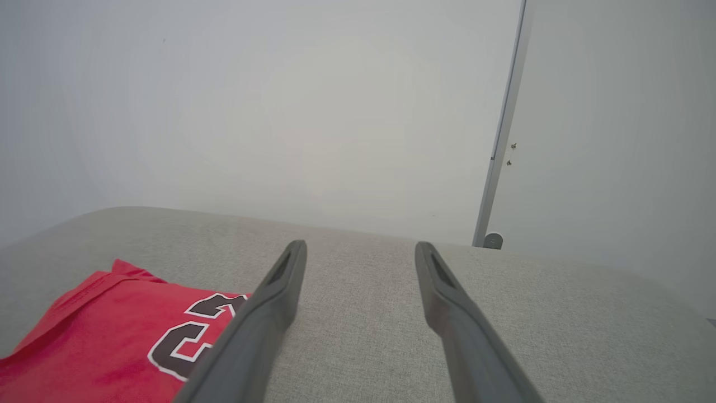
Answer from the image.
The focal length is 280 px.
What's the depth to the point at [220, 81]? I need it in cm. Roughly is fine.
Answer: 56 centimetres
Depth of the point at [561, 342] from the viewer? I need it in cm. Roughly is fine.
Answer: 26 centimetres
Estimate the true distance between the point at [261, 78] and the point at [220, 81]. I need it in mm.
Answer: 95 millimetres
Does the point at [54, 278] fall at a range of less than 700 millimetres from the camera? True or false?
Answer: true
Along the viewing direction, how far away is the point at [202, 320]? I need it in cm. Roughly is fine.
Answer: 22 centimetres
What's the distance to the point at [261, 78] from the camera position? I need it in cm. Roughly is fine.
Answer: 54 centimetres
